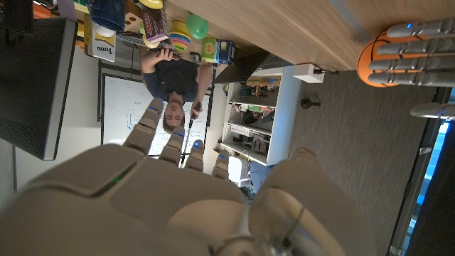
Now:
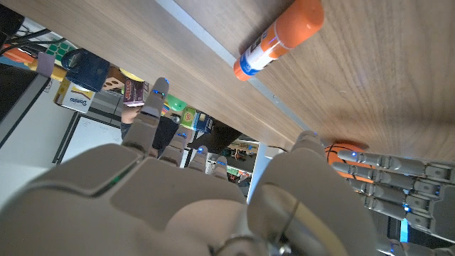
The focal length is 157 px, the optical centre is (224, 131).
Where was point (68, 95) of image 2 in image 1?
[94, 44]
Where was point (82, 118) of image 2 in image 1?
[106, 77]
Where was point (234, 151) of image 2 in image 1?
[254, 88]
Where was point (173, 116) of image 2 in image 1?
[191, 54]
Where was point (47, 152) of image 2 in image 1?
[90, 111]
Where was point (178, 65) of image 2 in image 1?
out of view
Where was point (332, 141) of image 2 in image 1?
[379, 29]
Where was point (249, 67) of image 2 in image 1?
out of view
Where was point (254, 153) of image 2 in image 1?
[276, 87]
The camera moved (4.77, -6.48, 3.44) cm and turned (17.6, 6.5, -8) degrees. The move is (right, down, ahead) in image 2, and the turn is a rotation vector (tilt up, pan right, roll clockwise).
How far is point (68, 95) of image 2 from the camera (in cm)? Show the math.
Match in image 1: (94, 44)
Lens distortion: small, but non-square pixels can throw off triangulation
Estimated depth ≈ 56.9 cm
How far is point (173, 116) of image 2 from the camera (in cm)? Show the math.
Match in image 1: (191, 54)
Lens distortion: small, but non-square pixels can throw off triangulation
Estimated depth ≈ 95.6 cm
